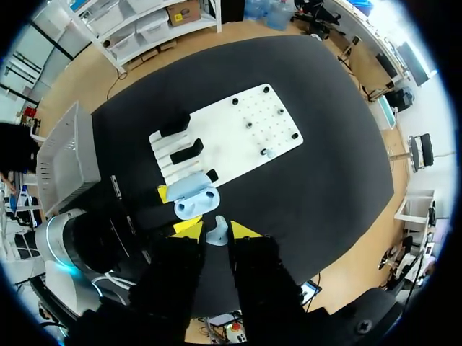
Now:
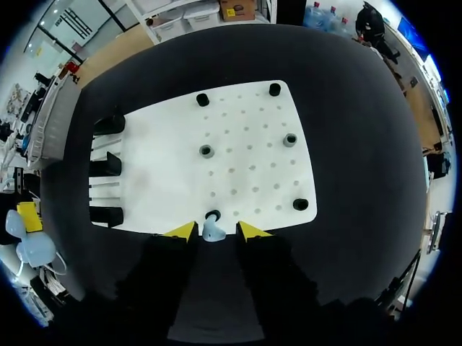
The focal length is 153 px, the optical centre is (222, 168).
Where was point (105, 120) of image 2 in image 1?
[171, 124]
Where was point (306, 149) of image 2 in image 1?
[288, 114]
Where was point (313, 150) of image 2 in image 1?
[291, 113]
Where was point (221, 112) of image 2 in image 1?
[246, 106]
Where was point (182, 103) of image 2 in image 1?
[223, 105]
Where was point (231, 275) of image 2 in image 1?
[280, 182]
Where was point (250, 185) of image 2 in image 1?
[272, 134]
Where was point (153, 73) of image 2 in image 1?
[183, 88]
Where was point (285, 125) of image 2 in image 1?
[276, 105]
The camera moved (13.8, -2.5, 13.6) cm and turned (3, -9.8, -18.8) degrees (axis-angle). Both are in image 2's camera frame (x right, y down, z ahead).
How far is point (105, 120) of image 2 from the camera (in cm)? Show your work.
Same point in image 1: (171, 124)
Lens distortion: too large to triangulate
Estimated depth ≈ 15.4 cm
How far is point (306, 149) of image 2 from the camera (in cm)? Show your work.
Same point in image 1: (288, 114)
Lens distortion: too large to triangulate
Estimated depth ≈ 13.4 cm
